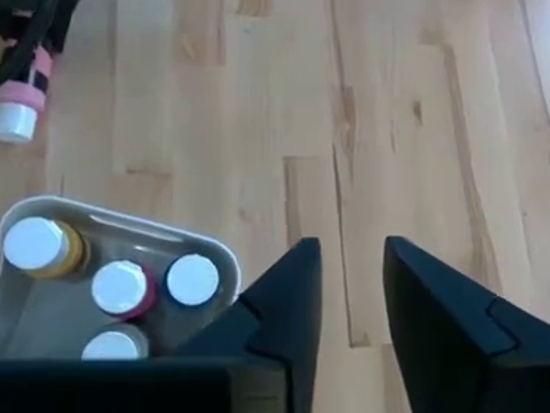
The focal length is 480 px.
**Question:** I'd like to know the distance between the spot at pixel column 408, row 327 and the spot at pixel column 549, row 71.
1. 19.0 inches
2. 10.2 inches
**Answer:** 1.

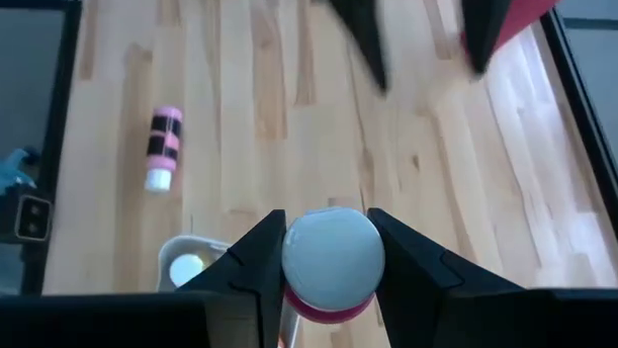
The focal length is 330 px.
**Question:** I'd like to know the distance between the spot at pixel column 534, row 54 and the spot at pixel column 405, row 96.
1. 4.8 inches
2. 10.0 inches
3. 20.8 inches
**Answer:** 2.

